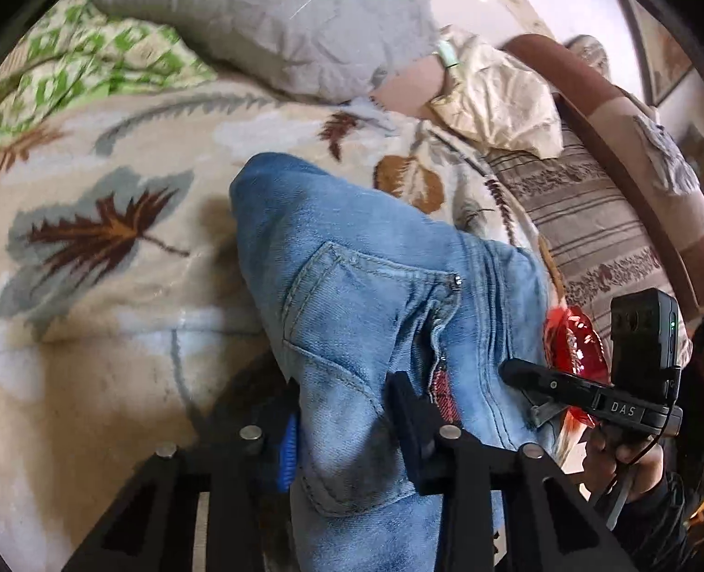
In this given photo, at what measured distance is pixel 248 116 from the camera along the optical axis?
0.253m

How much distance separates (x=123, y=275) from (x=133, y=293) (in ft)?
0.049

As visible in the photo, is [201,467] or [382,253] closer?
[201,467]

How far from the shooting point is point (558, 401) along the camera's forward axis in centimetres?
14.6

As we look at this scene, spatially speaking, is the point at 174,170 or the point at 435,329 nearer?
the point at 435,329

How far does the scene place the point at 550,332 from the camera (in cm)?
35.5

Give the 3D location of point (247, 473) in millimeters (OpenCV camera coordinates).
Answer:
(-27, 47, 56)

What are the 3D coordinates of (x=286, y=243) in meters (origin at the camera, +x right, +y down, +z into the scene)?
(-0.028, -0.019, 0.119)

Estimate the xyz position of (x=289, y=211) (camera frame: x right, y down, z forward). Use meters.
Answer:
(-0.029, -0.035, 0.126)

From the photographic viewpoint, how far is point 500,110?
0.519 meters

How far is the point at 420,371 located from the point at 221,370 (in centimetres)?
10.2

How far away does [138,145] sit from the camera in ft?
0.559

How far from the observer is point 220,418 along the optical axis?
121 millimetres

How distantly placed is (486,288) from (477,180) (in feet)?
1.364

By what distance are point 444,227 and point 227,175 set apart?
0.559 ft

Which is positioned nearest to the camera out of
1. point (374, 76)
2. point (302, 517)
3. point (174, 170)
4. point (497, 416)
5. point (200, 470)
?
point (200, 470)

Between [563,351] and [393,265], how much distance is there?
0.330 m

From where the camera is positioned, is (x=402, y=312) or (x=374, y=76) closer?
(x=402, y=312)

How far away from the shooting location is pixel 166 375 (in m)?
0.117

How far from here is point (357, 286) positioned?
0.122m

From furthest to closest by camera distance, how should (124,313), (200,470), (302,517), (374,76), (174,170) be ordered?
(374,76)
(174,170)
(124,313)
(302,517)
(200,470)

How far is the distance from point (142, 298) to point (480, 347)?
0.197 m

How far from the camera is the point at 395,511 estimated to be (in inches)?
3.14
